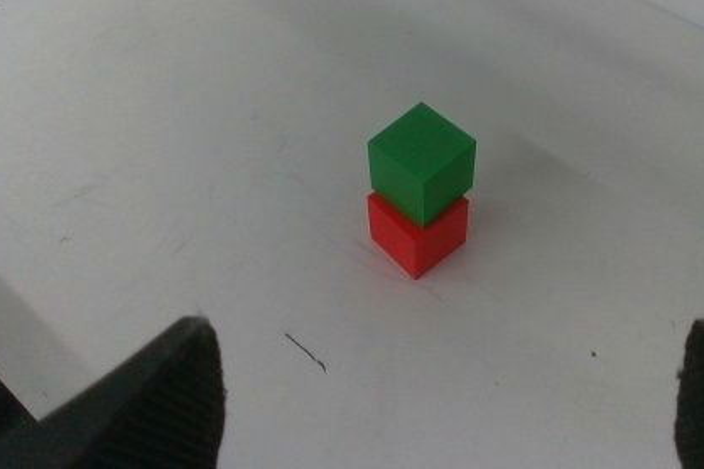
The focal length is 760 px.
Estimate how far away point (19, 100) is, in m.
0.635
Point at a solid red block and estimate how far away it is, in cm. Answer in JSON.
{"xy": [417, 247], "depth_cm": 50.7}
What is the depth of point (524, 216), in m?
0.571
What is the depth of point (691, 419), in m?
0.113
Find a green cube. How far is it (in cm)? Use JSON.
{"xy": [421, 150], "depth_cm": 47.2}
